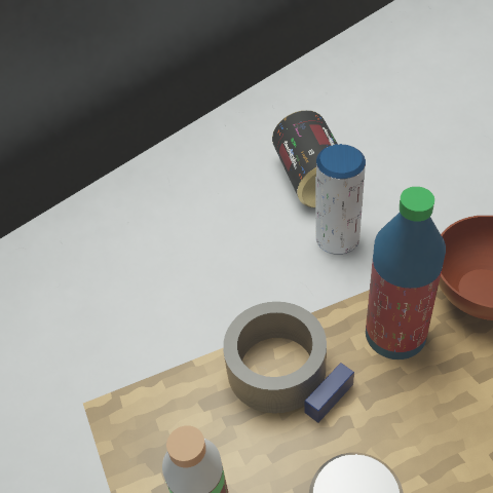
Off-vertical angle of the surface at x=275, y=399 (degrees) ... 0°
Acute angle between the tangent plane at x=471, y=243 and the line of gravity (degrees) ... 36°
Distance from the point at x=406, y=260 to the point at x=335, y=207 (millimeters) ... 166 mm
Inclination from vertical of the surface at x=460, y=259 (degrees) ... 48°
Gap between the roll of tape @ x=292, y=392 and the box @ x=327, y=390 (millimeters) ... 4 mm
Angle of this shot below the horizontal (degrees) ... 50°
